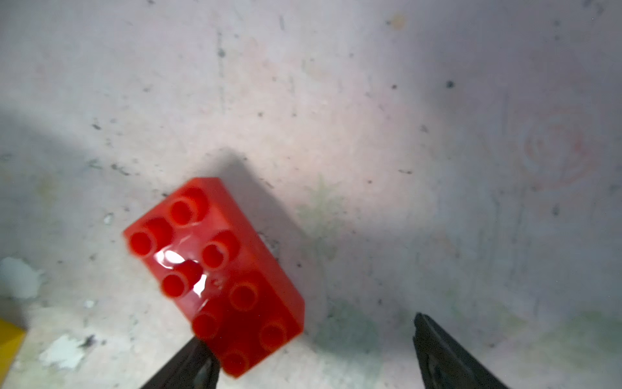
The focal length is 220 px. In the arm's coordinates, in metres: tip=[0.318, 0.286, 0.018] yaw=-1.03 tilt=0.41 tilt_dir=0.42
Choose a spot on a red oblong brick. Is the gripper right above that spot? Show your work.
Red oblong brick: pixel (219, 269)
Spot straight below the gripper: (314, 320)
Offset right in the picture ≈ -0.033 m
Offset up in the picture ≈ 0.030 m
Picture right, in the arm's axes = (cos(yaw), sin(yaw)) = (cos(-1.03), sin(-1.03)) = (0.515, -0.857)
Picture up, in the arm's axes = (-sin(yaw), cos(yaw)) = (0.857, 0.515)
Move = offset right · picture right + offset up · picture up = -0.033 · (0.515, -0.857) + 0.030 · (0.857, 0.515) = (0.009, 0.044) m
Target = tip + move = (0.318, 0.286) + (0.009, 0.044) = (0.327, 0.330) m
Distance to move = √(0.009² + 0.044²) = 0.045 m
Lined up (within 0.02 m)? 0.045 ≥ 0.02, so no
